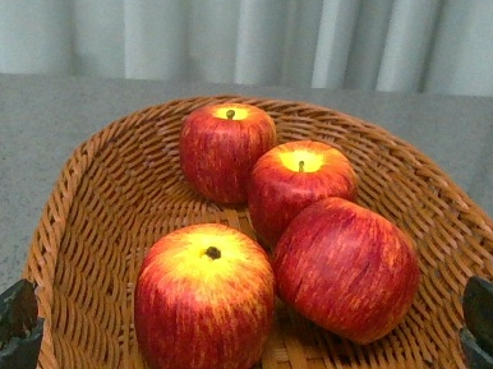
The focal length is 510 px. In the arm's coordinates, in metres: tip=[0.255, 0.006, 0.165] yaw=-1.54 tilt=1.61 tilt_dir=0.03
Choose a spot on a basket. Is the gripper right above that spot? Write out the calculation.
Basket: pixel (93, 247)
Where the gripper would land: below the image
Gap right in the image ≈ -0.064 m
Gap up in the image ≈ 0.161 m
Image right, in the arm's axes = (cos(yaw), sin(yaw)) = (cos(-1.54), sin(-1.54)) = (0.031, -1.000)
Image up, in the arm's axes = (-sin(yaw), cos(yaw)) = (1.000, 0.031)
Move = gap right × image right + gap up × image up = -0.064 × (0.031, -1.000) + 0.161 × (1.000, 0.031) = (0.159, 0.069) m
Target = tip + move = (0.255, 0.006) + (0.159, 0.069) = (0.414, 0.075) m
Distance to move = √(0.159² + 0.069²) = 0.173 m
Lined up (within 0.02 m)? 0.173 ≥ 0.02, so no
